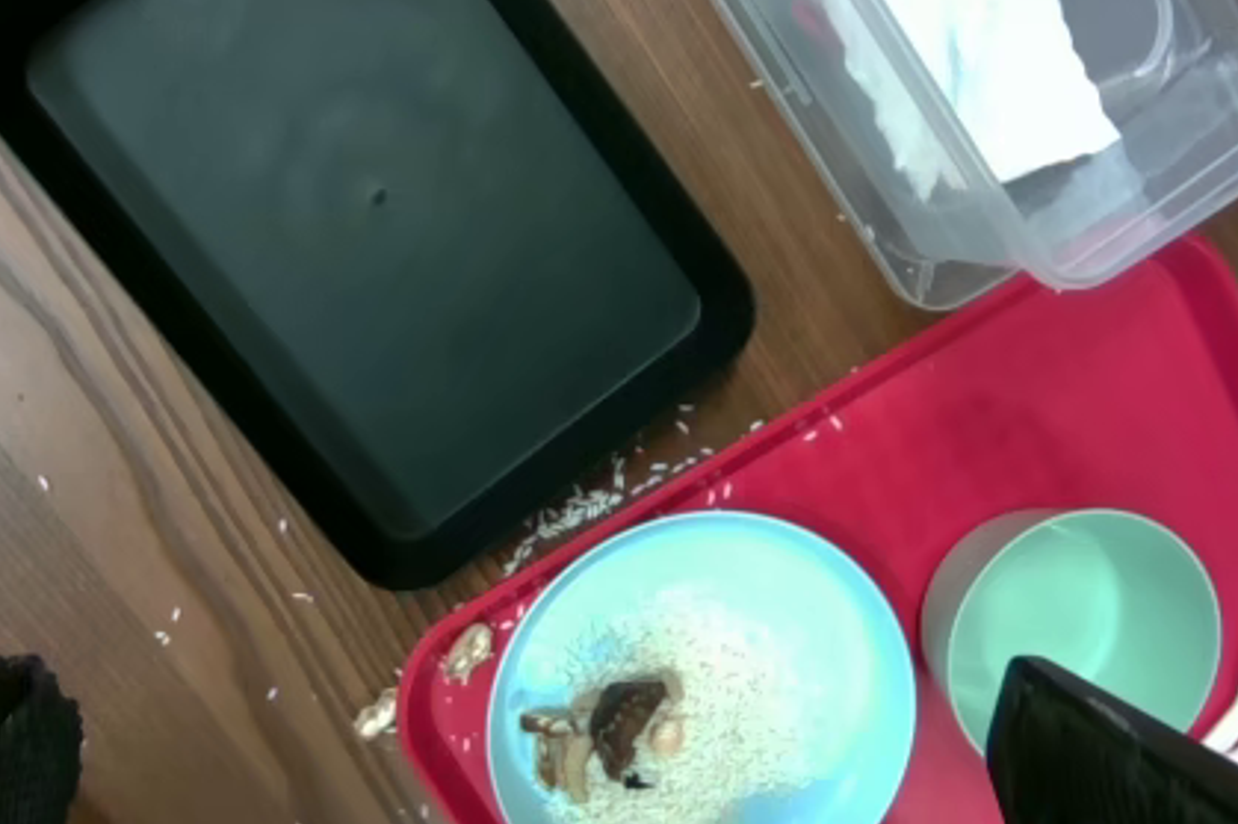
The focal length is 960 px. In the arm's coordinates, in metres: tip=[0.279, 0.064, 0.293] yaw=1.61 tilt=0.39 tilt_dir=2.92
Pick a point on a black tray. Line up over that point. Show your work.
Black tray: at (285, 84)
Where the gripper would land: (452, 388)
Gap right in the image ~ -0.068 m
Gap up in the image ~ 0.124 m
Image right, in the arm's axes = (cos(yaw), sin(yaw)) = (cos(1.61), sin(1.61)) = (-0.039, 0.999)
Image up, in the arm's axes = (-sin(yaw), cos(yaw)) = (-0.999, -0.039)
Move = gap right * image right + gap up * image up = -0.068 * (-0.039, 0.999) + 0.124 * (-0.999, -0.039) = (-0.121, -0.073) m
Goal = tip + move = (0.279, 0.064) + (-0.121, -0.073) = (0.158, -0.009) m
Length of the move = sqrt((-0.121)**2 + (-0.073)**2) = 0.141 m
Lined up before moving (within 0.02 m)? 0.141 >= 0.02, so no
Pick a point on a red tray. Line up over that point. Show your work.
Red tray: at (1085, 397)
Where the gripper would land: (452, 388)
Gap right in the image ~ 0.286 m
Gap up in the image ~ -0.002 m
Image right, in the arm's axes = (cos(yaw), sin(yaw)) = (cos(1.61), sin(1.61)) = (-0.039, 0.999)
Image up, in the arm's axes = (-sin(yaw), cos(yaw)) = (-0.999, -0.039)
Move = gap right * image right + gap up * image up = 0.286 * (-0.039, 0.999) + (-0.002) * (-0.999, -0.039) = (-0.009, 0.286) m
Goal = tip + move = (0.279, 0.064) + (-0.009, 0.286) = (0.270, 0.350) m
Length of the move = sqrt((-0.009)**2 + 0.286**2) = 0.286 m
Lined up before moving (within 0.02 m)? 0.286 >= 0.02, so no
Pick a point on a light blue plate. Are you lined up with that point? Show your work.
Light blue plate: at (757, 562)
Where the gripper would land: (452, 388)
Gap right in the image ~ 0.133 m
Gap up in the image ~ -0.074 m
Image right, in the arm's axes = (cos(yaw), sin(yaw)) = (cos(1.61), sin(1.61)) = (-0.039, 0.999)
Image up, in the arm's axes = (-sin(yaw), cos(yaw)) = (-0.999, -0.039)
Move = gap right * image right + gap up * image up = 0.133 * (-0.039, 0.999) + (-0.074) * (-0.999, -0.039) = (0.069, 0.136) m
Goal = tip + move = (0.279, 0.064) + (0.069, 0.136) = (0.348, 0.200) m
Length of the move = sqrt(0.069**2 + 0.136**2) = 0.153 m
Lined up (within 0.02 m)? 0.153 >= 0.02, so no
